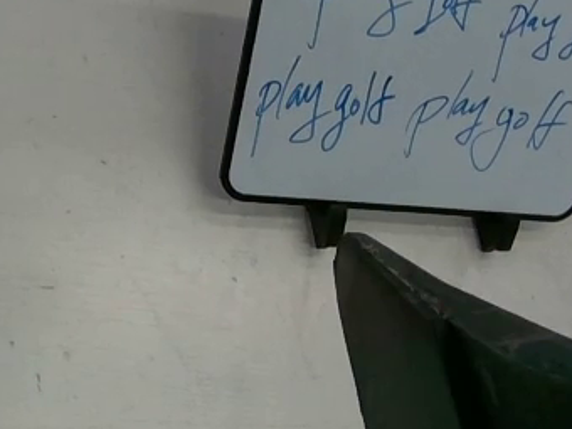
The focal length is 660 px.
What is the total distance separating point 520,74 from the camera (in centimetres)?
49.4

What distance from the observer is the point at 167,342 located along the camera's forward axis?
0.434 metres

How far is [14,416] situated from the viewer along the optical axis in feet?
1.258

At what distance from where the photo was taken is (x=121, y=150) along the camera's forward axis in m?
0.456

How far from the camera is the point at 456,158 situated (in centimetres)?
50.4

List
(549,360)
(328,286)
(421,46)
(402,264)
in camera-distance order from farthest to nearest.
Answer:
(328,286) → (421,46) → (402,264) → (549,360)

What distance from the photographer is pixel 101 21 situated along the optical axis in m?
0.476

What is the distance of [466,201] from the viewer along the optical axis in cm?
52.4

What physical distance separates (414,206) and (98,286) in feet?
0.780

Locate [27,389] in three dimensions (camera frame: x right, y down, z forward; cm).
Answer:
(-15.7, 10.7, 39.0)

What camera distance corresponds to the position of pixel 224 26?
0.518m

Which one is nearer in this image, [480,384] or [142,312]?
[480,384]

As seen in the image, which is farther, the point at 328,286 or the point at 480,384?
the point at 328,286

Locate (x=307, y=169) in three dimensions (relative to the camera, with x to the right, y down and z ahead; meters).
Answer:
(0.013, -0.032, 0.463)

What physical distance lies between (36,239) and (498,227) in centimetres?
34.5

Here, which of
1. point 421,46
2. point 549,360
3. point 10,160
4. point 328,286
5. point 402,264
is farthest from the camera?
point 328,286

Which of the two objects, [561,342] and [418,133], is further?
[418,133]

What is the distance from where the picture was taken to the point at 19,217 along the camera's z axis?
414 mm

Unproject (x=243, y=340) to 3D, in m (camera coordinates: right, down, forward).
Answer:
(-0.030, 0.085, 0.455)

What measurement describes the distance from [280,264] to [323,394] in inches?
3.64

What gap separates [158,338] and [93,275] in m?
0.060

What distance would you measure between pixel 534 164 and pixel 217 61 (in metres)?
0.251

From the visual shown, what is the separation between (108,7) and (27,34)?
0.067 m
